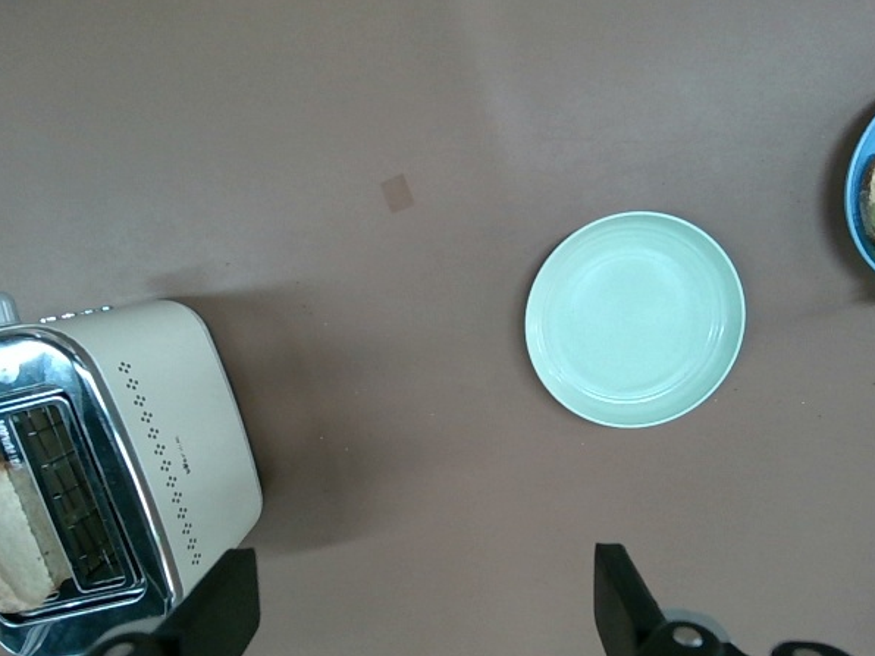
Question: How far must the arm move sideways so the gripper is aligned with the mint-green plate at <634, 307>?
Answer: 6.6 inches right

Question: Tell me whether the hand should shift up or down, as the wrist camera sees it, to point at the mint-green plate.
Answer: up

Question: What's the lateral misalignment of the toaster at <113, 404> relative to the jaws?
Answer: 9.2 inches left

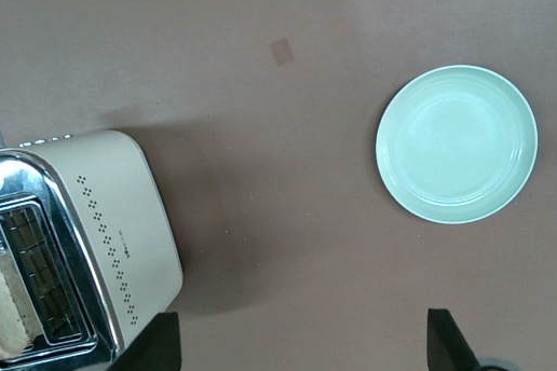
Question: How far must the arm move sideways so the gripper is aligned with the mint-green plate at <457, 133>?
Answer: 6.6 inches right

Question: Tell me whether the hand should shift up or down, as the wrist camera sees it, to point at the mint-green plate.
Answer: up

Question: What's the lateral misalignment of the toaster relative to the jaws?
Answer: 9.0 inches left

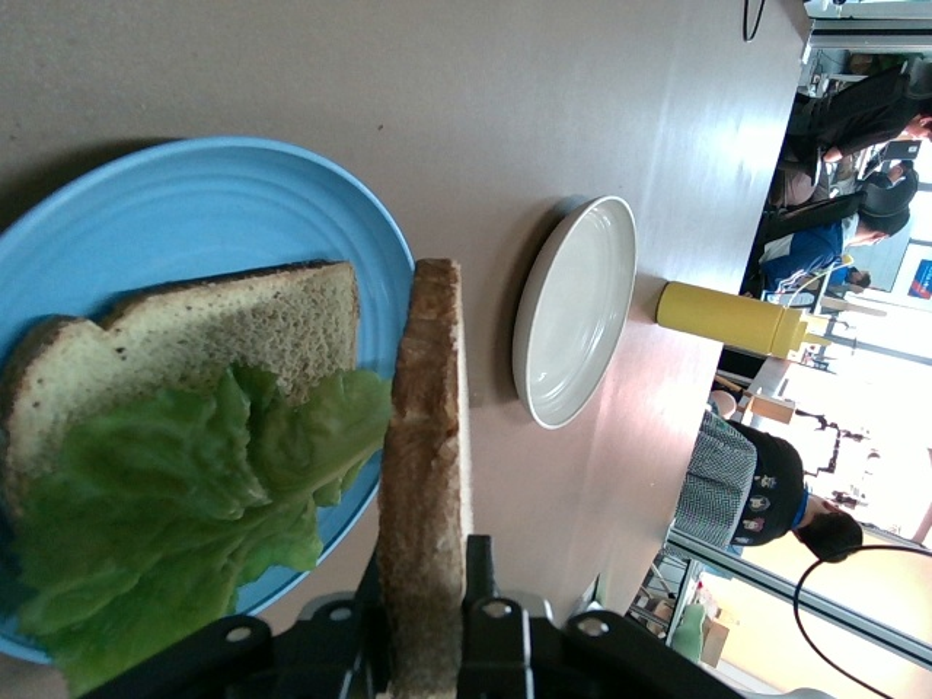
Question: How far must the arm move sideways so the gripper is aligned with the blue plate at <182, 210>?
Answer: 3.5 inches left

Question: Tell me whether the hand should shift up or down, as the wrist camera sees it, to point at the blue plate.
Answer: up

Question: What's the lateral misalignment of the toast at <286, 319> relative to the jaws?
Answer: 2.7 inches left

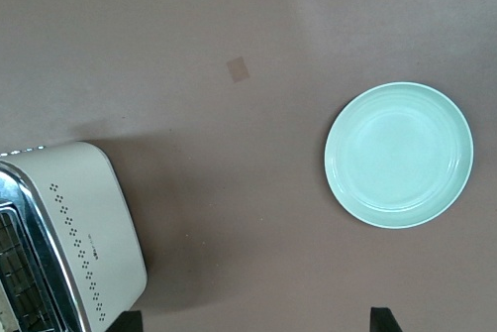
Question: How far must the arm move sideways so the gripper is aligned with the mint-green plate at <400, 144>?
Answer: 6.7 inches right

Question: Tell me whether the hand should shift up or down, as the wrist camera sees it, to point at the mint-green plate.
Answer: up

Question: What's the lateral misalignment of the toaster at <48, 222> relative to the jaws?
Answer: 9.1 inches left

